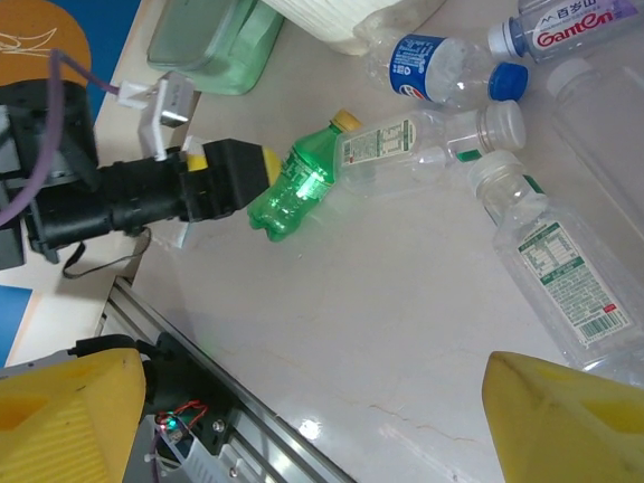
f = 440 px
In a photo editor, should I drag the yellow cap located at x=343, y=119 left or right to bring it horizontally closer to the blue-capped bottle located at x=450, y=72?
right
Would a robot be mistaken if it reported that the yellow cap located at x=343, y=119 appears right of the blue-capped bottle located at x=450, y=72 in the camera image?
yes
